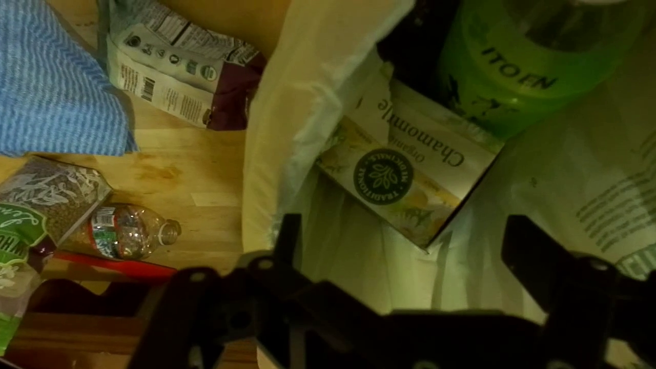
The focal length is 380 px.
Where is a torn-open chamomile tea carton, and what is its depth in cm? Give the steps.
Pixel: (408, 155)
Endpoints: (351, 111), (464, 197)
Apparent size = √((464 − 351)² + (197 − 111)²) = 142 px
True size ≈ 7.4 cm
Distance from the camera = focal length × true size / apparent size = 380 × 7.4 / 142 = 19.8 cm
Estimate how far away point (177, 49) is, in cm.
29.3
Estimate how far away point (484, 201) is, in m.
0.26
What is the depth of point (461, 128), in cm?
19.6
